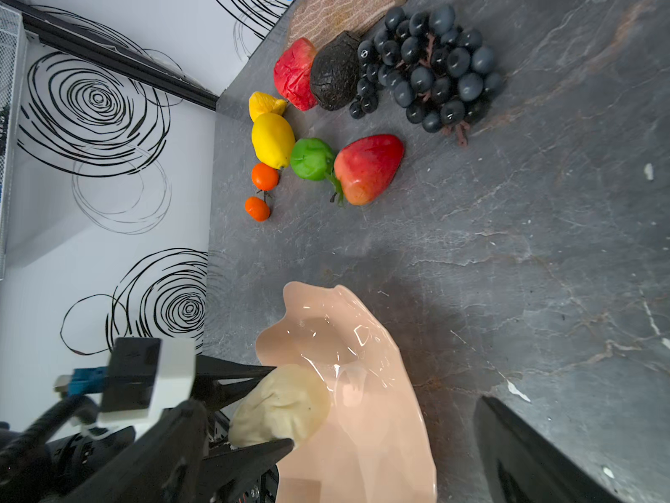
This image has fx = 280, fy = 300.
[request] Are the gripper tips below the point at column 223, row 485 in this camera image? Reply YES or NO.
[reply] NO.
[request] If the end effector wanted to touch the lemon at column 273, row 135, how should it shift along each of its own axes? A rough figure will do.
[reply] Left: 9cm, up: 4cm and forward: 37cm.
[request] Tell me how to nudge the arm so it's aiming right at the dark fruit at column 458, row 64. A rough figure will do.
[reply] Right: 9cm and up: 11cm.
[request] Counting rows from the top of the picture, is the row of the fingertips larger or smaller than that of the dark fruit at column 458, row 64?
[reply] Larger.
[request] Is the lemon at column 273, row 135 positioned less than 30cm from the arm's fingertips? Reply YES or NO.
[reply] NO.
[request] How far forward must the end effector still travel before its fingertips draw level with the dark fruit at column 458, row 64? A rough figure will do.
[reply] 18cm.
